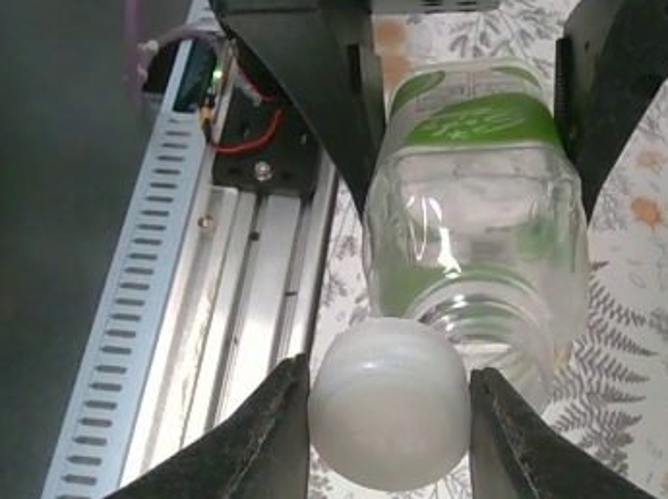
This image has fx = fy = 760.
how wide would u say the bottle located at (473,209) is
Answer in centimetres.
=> 5.7
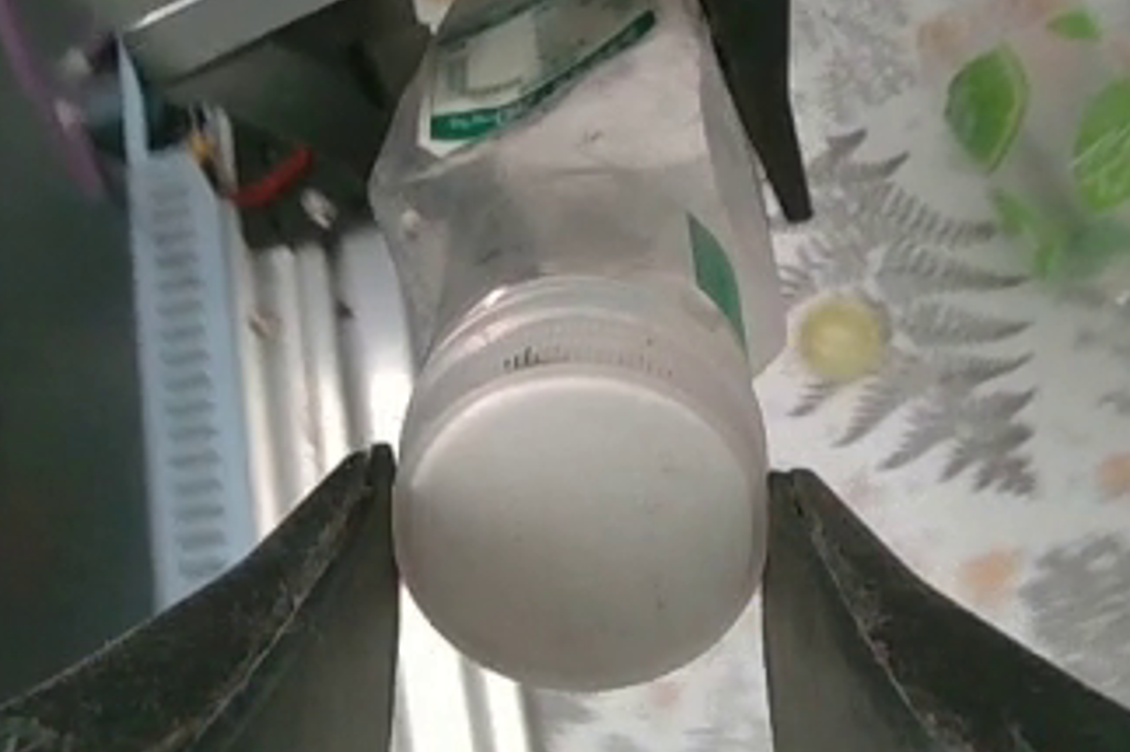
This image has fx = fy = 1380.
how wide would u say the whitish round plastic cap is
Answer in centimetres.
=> 3.6
